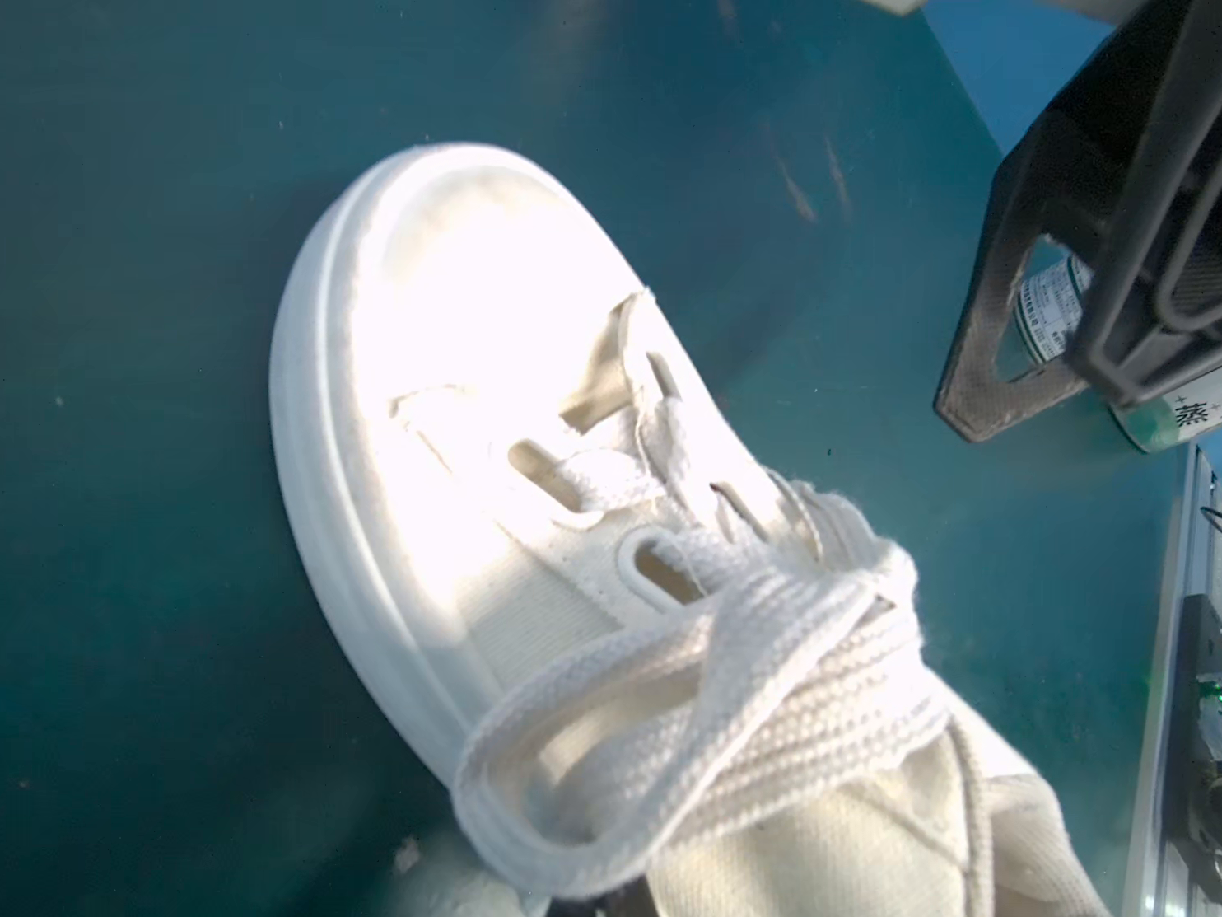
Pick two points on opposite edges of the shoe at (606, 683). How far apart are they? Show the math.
Actual span ≈ 8.9 cm
Edge pixels: (451, 788), (859, 513)
Apparent span = √((859 − 451)² + (788 − 513)²) = 492 px
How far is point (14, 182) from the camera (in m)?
0.111
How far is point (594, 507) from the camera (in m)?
0.104
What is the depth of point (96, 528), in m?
0.105
